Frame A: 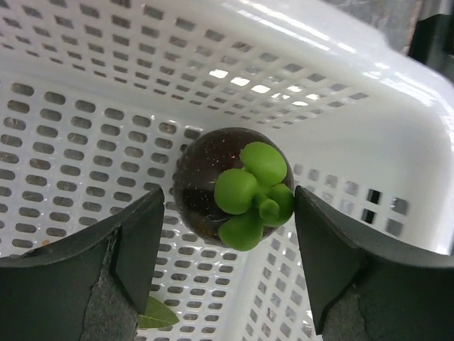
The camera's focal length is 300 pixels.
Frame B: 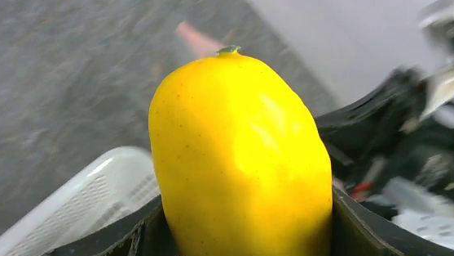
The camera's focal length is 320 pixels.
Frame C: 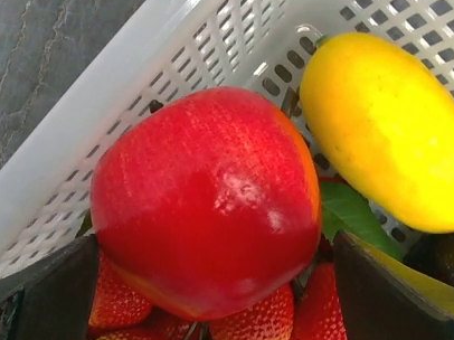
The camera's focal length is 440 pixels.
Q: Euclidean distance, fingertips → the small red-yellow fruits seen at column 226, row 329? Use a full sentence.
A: The gap from the gripper tips to the small red-yellow fruits seen at column 226, row 329 is around 5 cm.
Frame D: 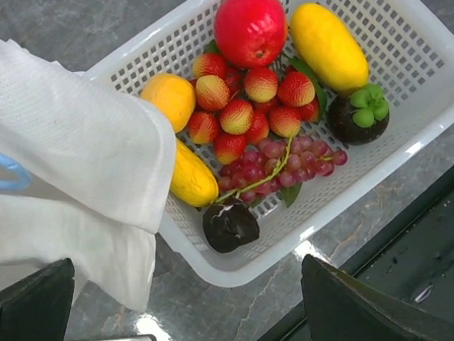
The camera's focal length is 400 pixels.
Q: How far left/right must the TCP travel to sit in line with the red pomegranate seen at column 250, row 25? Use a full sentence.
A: Lining my fingers up with the red pomegranate seen at column 250, row 25 takes a sideways move of 6 cm right.
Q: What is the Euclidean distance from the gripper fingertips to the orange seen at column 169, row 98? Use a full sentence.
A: The separation between the fingertips and the orange seen at column 169, row 98 measures 31 cm.
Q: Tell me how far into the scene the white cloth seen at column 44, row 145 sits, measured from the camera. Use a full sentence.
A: From where the picture was taken, the white cloth seen at column 44, row 145 is about 15 cm away.
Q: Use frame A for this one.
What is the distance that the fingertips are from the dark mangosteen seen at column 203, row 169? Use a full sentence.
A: The distance from the fingertips to the dark mangosteen seen at column 203, row 169 is 2 cm.
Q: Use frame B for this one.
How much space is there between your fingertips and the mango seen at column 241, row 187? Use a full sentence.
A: Measured from the fingertips, the mango seen at column 241, row 187 is 6 cm away.
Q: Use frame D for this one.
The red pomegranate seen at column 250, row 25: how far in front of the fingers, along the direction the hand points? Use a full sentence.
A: Along where the gripper points, the separation between its tips and the red pomegranate seen at column 250, row 25 is 32 cm.
